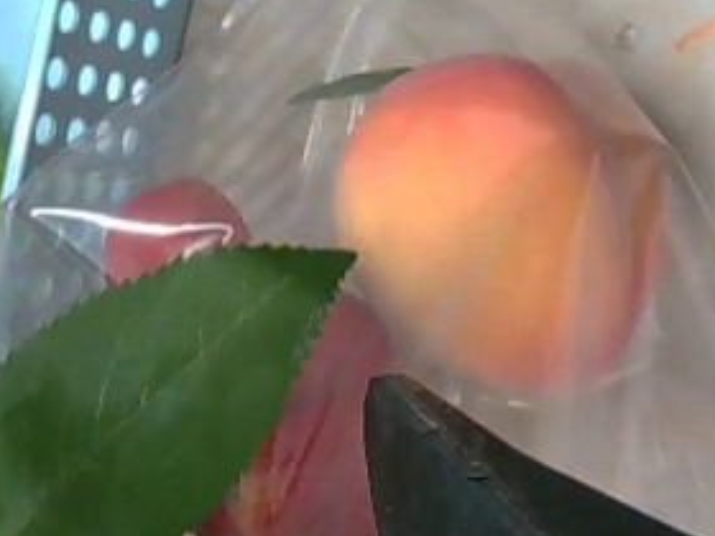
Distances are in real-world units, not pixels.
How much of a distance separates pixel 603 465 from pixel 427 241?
94 millimetres

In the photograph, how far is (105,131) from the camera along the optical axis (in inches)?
10.91

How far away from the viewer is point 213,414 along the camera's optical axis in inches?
5.74

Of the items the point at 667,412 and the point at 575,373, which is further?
the point at 667,412

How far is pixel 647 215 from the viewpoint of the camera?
8.75 inches

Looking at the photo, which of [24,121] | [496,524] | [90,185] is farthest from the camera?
[90,185]

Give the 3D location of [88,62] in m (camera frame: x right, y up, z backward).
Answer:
(-0.072, 0.055, -0.260)

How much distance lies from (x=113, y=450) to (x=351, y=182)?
3.86 inches

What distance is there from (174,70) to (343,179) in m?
0.105

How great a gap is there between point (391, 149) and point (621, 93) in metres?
0.084

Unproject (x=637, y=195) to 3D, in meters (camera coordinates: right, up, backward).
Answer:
(0.057, 0.015, -0.220)

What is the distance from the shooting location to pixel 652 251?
224mm

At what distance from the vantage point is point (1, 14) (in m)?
0.332

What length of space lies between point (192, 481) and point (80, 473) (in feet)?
0.055

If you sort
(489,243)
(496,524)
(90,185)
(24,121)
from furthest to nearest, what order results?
(90,185), (24,121), (489,243), (496,524)

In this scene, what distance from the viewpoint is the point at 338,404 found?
0.646 ft

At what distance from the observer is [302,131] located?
0.303 meters

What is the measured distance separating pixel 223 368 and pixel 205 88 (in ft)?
0.602

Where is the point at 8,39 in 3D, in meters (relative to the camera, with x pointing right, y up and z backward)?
(-0.121, 0.080, -0.332)

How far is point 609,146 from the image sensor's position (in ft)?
0.711

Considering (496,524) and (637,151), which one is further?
(637,151)

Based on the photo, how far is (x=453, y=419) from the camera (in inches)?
4.73
